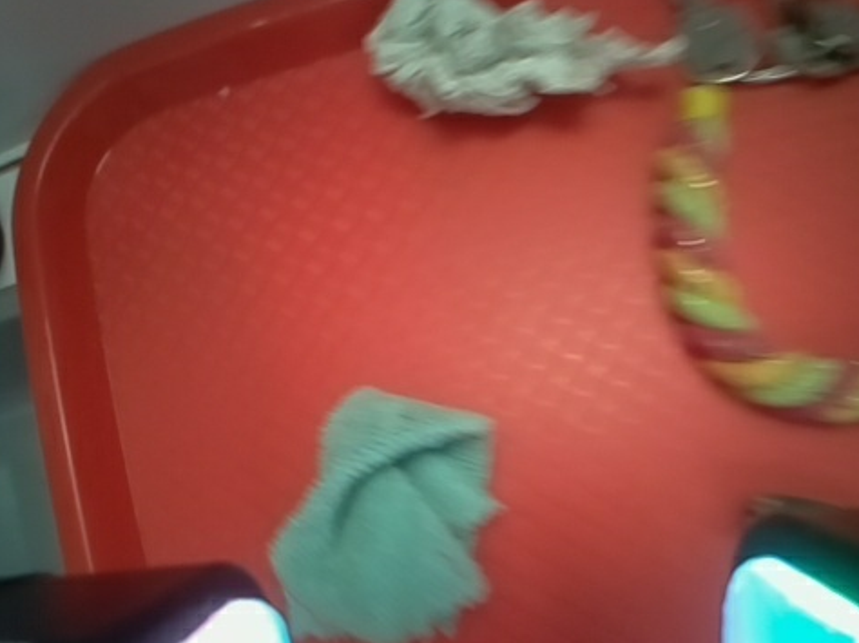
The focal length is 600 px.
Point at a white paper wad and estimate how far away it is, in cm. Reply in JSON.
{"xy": [484, 49], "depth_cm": 16.2}
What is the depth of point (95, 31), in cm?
17.7
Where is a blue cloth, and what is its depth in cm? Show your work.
Position in the image: (392, 520)
Opposite edges: (364, 642), (414, 401)
Size in the image = sqrt((414 - 364)^2 + (642 - 401)^2) = 246 px
Physical size ≈ 6.4 cm
Distance from the camera = focal length * physical size / size in the image = 600 * 6.4 / 246 = 15.6 cm
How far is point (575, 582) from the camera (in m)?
0.173
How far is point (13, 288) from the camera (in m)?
0.195
